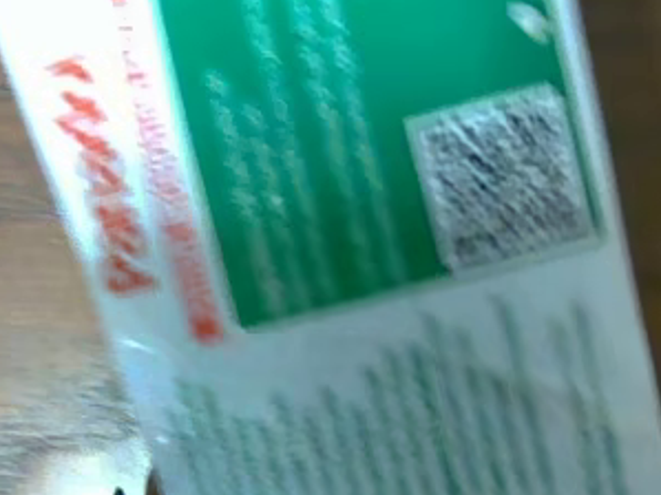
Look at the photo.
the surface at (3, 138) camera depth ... 9.4 centimetres.
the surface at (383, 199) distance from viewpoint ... 6.4 centimetres.
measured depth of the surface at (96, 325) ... 9.4 centimetres.
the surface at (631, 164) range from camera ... 8.2 centimetres.
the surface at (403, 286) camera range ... 6.4 centimetres.
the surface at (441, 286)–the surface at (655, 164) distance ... 3.7 centimetres.
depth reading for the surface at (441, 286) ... 6.3 centimetres.
